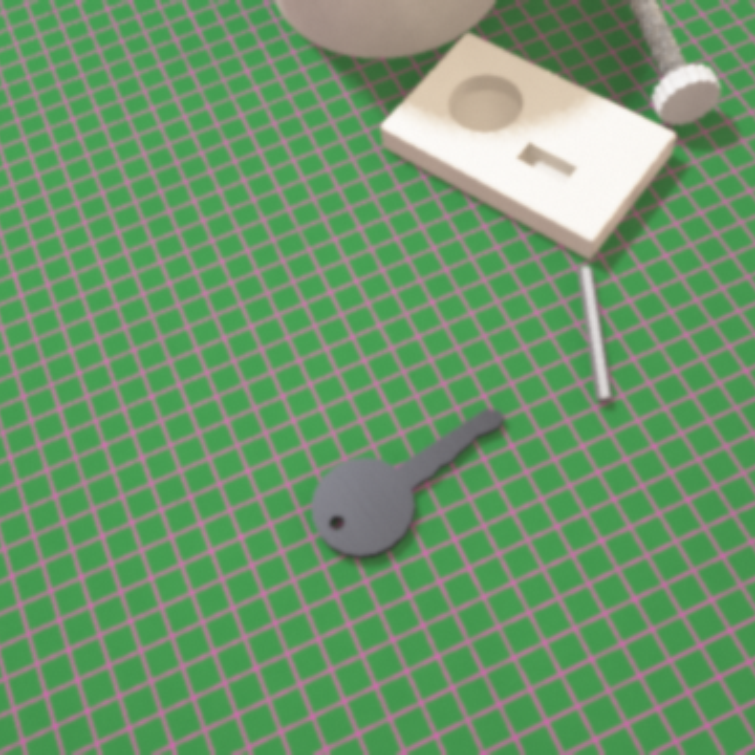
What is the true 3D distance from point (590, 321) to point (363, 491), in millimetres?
79
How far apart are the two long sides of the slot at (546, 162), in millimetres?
8
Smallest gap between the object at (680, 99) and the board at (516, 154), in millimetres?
5
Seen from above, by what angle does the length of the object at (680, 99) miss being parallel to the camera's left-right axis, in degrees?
77
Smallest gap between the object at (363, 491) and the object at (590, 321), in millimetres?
25
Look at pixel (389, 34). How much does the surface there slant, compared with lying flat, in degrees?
87
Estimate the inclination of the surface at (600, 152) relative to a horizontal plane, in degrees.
0
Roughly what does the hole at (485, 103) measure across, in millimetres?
23
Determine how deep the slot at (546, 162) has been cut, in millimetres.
6
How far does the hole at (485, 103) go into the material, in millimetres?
7
